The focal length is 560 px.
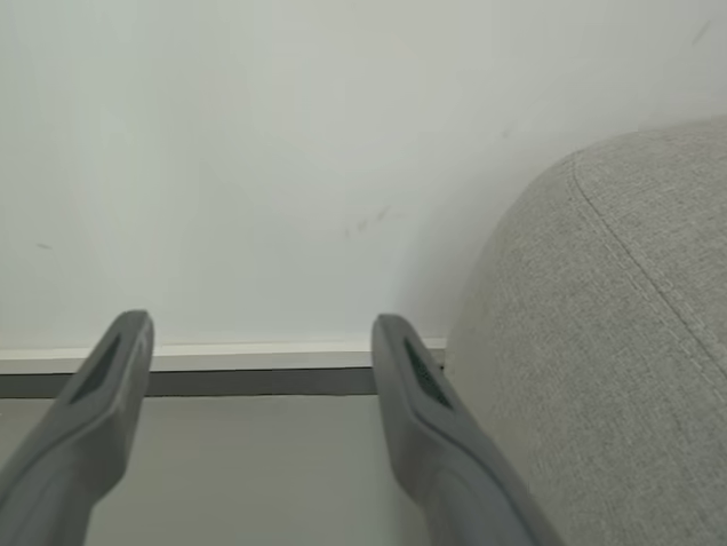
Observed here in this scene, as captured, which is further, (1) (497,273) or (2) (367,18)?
(2) (367,18)

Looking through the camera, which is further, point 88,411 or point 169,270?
point 169,270

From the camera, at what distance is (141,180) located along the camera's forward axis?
43.3 centimetres

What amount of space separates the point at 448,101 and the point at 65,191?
1.025 feet

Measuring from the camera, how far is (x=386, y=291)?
52.4 centimetres

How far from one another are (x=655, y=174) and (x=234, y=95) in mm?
275

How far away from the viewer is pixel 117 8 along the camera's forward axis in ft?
1.18

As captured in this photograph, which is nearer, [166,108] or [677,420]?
[677,420]

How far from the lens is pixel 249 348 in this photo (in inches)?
21.37

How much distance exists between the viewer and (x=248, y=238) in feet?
1.56

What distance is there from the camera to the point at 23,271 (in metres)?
0.47

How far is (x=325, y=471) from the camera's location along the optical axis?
513mm

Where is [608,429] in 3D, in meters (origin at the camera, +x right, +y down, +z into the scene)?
(0.081, 0.053, 0.200)

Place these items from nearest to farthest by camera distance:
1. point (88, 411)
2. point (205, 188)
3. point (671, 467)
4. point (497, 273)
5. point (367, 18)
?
point (88, 411), point (671, 467), point (497, 273), point (367, 18), point (205, 188)

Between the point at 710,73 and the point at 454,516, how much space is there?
1.515ft

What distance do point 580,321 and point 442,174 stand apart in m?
0.25

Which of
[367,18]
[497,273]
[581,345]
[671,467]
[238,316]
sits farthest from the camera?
[238,316]

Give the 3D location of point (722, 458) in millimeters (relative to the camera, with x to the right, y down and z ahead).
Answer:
(98, 51, 166)

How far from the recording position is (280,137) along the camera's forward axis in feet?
1.40

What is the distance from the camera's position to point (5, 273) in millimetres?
470

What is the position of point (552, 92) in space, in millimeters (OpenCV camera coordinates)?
(132, -129, 428)

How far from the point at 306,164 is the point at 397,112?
0.255 ft

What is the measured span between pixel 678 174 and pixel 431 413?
21.9 cm
